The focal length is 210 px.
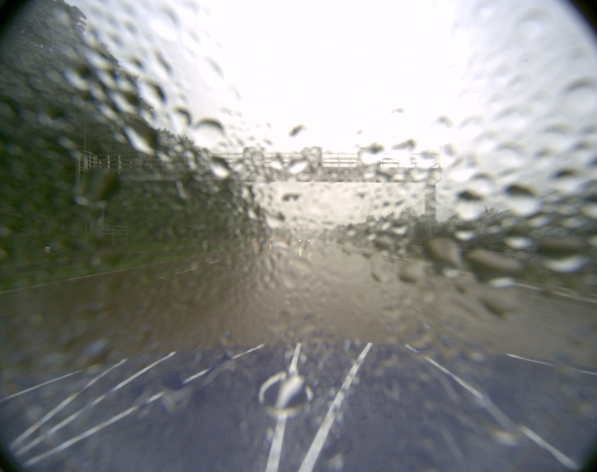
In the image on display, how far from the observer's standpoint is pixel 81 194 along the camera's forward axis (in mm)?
16996

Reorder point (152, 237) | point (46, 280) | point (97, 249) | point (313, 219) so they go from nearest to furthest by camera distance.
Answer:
point (313, 219) < point (46, 280) < point (97, 249) < point (152, 237)

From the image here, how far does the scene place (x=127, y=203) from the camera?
2132 centimetres

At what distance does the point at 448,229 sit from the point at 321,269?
4728cm

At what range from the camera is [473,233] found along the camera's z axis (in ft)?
126

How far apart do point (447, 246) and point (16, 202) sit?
24.9 metres

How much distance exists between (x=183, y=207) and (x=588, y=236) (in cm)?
4830

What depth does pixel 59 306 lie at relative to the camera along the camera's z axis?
548 cm

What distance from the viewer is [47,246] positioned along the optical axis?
470 inches

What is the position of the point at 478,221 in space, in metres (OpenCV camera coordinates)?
(32.12, -3.03, 37.74)

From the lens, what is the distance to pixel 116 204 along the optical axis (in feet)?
66.5

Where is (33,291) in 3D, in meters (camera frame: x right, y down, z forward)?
(-9.07, 1.81, 7.15)

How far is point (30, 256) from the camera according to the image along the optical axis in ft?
36.2

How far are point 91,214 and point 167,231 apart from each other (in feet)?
22.1

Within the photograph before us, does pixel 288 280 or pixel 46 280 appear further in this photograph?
pixel 46 280

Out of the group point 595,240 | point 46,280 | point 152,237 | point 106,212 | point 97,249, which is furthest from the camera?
point 595,240

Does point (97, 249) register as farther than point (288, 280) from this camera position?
Yes

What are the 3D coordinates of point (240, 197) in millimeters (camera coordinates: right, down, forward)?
(-19631, -13363, 69442)

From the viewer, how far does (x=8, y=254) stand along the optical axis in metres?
10.3

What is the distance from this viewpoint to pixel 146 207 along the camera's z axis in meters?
23.4

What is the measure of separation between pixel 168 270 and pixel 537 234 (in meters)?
42.7

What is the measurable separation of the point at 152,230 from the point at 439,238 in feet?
82.4

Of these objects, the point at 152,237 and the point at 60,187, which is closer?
the point at 60,187
